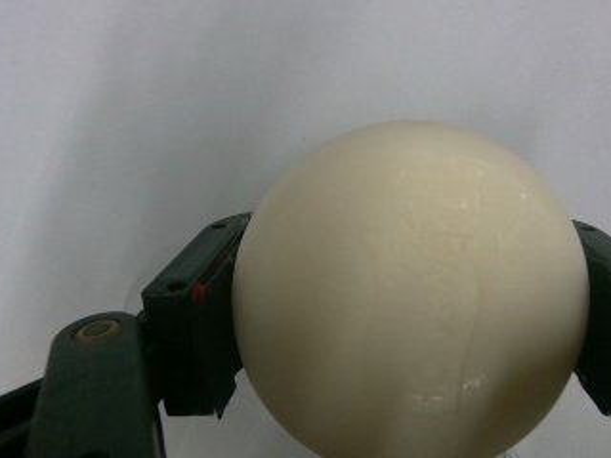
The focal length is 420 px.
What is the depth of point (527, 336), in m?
0.071
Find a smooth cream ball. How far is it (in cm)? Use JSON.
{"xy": [411, 289], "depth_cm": 6.9}
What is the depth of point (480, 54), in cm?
12.7
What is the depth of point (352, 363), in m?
0.071
